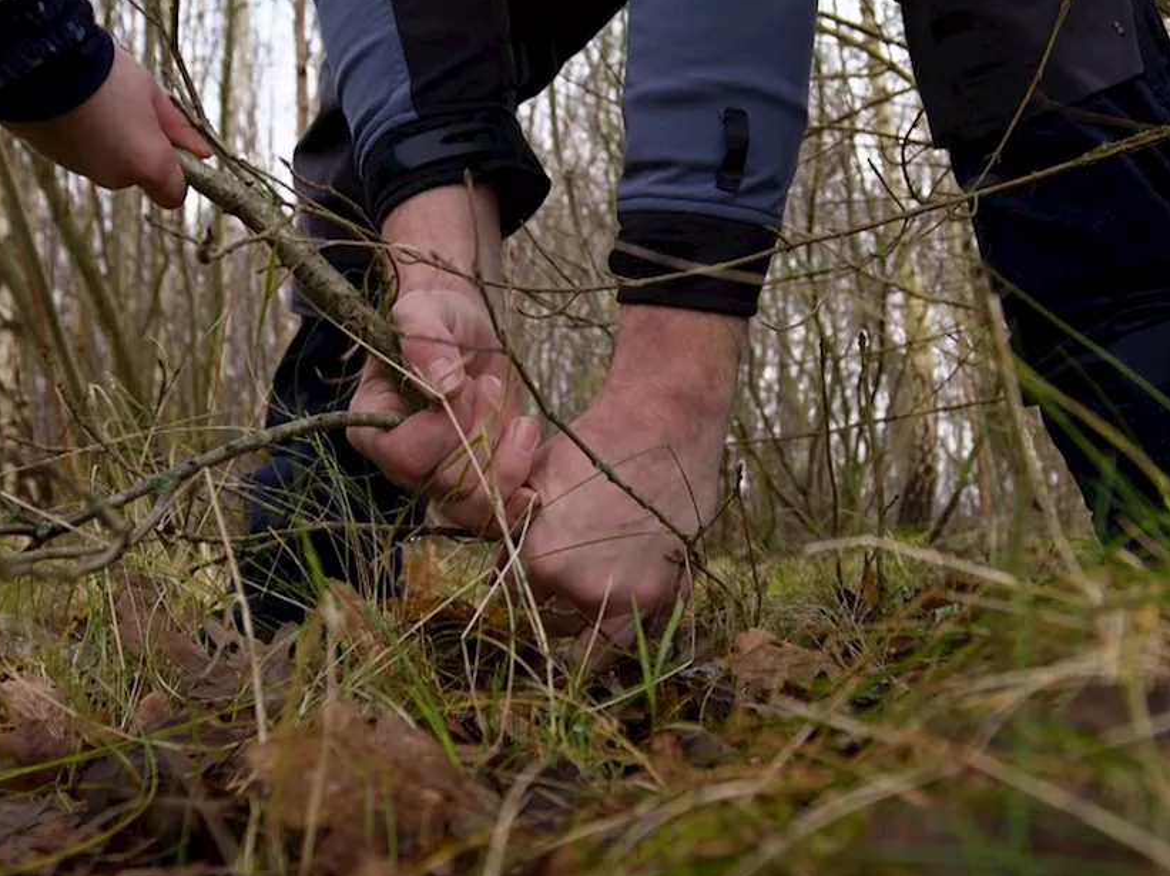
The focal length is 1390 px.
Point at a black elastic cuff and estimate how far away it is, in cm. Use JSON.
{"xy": [458, 160], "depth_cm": 76.6}
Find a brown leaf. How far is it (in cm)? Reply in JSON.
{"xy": [366, 782], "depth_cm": 45.2}
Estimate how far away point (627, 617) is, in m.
0.70
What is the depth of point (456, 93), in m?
0.78
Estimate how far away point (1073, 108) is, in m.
0.71
